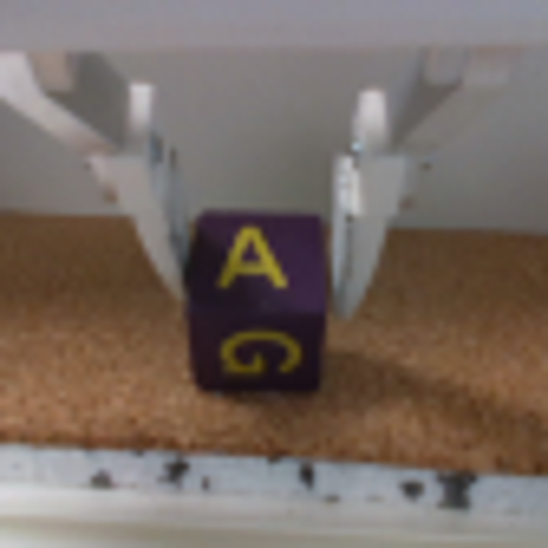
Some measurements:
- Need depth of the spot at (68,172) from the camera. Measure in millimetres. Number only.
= 412
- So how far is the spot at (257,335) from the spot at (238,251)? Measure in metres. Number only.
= 0.020
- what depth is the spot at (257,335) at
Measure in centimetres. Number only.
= 15.2
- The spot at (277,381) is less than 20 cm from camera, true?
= Yes
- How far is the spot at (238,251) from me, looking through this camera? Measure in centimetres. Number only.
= 15.7
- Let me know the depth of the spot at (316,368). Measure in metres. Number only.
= 0.161
